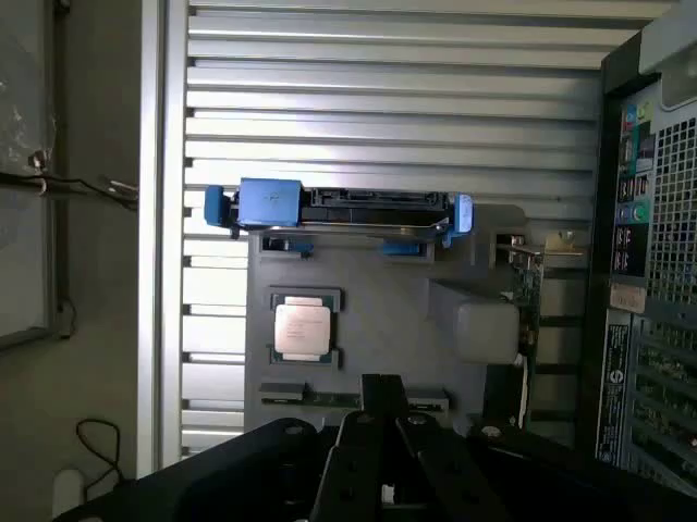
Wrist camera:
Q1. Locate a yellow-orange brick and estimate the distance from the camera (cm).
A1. can't see any yellow-orange brick

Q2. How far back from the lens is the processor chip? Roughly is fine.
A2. 33 cm

